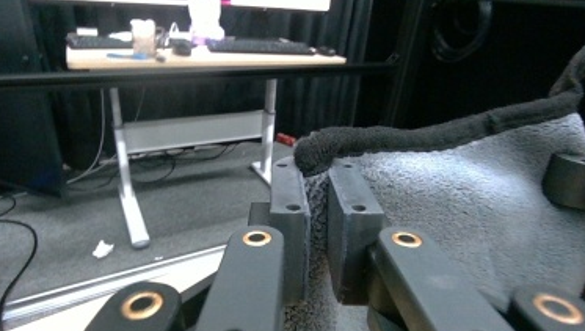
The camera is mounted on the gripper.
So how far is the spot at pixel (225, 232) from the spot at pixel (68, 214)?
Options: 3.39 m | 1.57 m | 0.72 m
0.72 m
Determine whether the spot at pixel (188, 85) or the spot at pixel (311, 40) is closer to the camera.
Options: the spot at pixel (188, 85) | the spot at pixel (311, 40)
the spot at pixel (188, 85)
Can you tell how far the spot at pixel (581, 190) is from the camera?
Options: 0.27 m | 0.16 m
0.16 m
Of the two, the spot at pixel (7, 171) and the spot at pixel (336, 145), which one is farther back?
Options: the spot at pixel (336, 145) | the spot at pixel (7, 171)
the spot at pixel (7, 171)
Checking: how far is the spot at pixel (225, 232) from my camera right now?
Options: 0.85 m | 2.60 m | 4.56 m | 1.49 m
1.49 m
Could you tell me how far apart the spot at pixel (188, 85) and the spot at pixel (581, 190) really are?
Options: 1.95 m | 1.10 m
1.95 m
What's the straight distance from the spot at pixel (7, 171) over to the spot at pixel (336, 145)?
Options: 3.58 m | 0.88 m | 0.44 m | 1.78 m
1.78 m
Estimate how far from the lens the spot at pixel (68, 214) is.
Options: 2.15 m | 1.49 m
1.49 m
